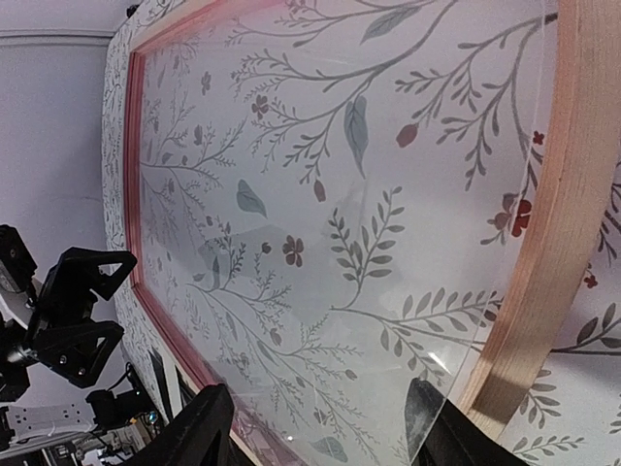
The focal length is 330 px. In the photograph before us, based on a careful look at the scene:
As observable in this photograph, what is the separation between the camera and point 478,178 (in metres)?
0.098

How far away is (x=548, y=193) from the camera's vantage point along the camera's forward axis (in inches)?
2.87

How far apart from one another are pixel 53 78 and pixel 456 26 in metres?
0.752

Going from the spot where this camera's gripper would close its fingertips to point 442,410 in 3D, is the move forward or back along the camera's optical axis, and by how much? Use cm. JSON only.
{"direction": "back", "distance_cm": 2.2}

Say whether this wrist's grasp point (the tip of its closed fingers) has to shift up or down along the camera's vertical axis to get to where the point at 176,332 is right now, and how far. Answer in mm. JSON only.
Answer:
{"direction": "down", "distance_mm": 57}

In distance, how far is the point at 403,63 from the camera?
10.9cm

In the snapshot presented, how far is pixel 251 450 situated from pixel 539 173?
0.910 ft

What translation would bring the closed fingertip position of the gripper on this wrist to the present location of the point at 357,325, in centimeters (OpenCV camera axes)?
(1.9, -1.0, 5.2)

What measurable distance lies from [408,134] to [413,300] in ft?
0.205

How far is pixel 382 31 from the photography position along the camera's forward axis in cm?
11.2

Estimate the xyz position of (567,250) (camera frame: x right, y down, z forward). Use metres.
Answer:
(0.068, 0.005, 0.071)

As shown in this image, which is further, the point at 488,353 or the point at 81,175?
the point at 81,175

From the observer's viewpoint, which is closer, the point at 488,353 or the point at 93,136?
the point at 488,353

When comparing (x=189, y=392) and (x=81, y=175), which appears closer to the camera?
(x=189, y=392)

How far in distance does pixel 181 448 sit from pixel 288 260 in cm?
11.9

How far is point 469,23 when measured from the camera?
0.088 metres

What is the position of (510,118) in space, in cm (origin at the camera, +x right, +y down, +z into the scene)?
(6.2, -3.5, 8.6)

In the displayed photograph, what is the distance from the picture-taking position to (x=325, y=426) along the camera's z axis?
17.3cm

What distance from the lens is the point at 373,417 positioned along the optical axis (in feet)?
0.478

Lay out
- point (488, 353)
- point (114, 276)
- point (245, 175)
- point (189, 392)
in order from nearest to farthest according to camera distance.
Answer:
point (488, 353)
point (245, 175)
point (114, 276)
point (189, 392)

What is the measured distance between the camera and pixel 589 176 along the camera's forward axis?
6.5cm

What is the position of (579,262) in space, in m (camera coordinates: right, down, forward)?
(0.072, 0.008, 0.069)

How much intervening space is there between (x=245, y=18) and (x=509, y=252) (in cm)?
19.1

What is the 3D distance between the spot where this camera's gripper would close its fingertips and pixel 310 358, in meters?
0.081

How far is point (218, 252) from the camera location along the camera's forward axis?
0.755 ft

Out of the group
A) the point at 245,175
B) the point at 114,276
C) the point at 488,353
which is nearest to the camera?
the point at 488,353

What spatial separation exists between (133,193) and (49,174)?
0.388 m
